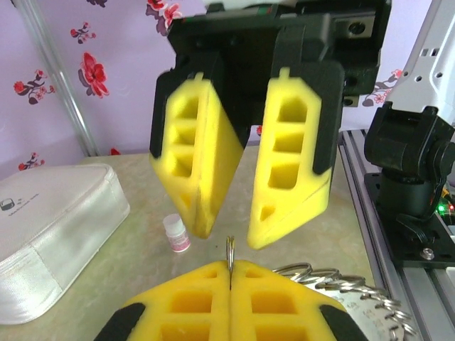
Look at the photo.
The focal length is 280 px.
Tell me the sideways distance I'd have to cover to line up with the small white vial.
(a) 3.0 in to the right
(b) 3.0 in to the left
b

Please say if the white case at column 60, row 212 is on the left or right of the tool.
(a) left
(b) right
a

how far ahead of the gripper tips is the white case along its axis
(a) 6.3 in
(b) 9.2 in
b

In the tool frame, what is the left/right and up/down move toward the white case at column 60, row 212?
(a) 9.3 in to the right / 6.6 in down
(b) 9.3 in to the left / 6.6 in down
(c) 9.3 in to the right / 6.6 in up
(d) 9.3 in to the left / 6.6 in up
b

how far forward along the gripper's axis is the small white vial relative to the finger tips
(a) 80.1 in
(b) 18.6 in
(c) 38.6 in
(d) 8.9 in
d

